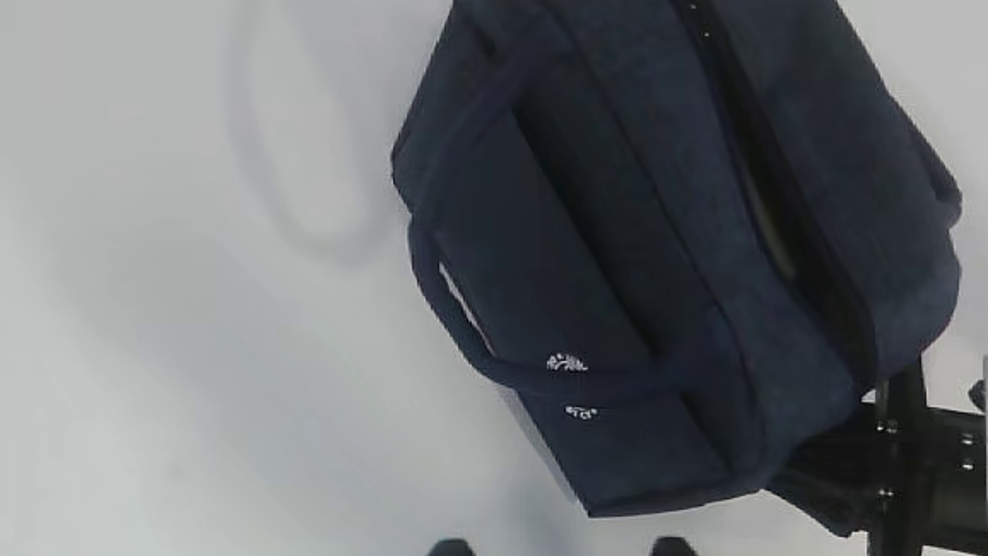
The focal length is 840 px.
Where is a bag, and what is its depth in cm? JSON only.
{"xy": [681, 207], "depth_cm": 28.6}
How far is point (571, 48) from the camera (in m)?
0.280
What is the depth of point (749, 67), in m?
0.328
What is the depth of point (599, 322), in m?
0.339
